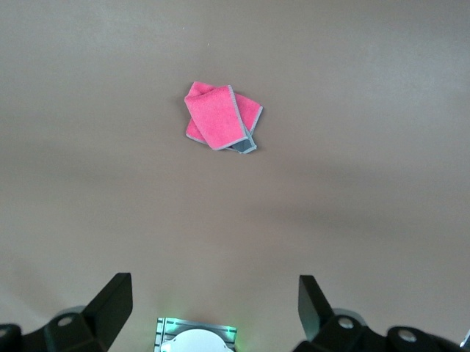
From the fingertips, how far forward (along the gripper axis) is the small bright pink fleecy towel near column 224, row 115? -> 0.353 metres.
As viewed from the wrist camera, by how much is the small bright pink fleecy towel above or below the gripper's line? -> You need 0.128 metres up.
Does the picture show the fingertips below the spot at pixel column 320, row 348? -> No.
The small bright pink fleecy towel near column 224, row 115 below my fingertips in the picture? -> No.
